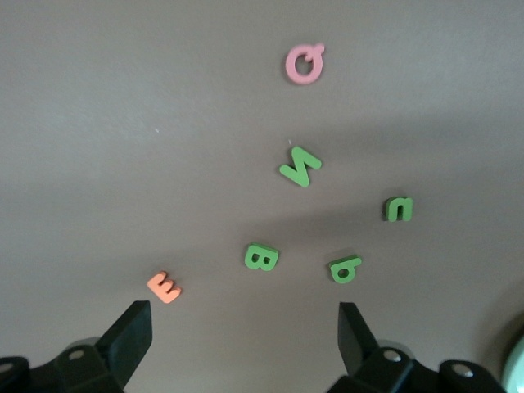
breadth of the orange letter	2 centimetres
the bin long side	bin not found
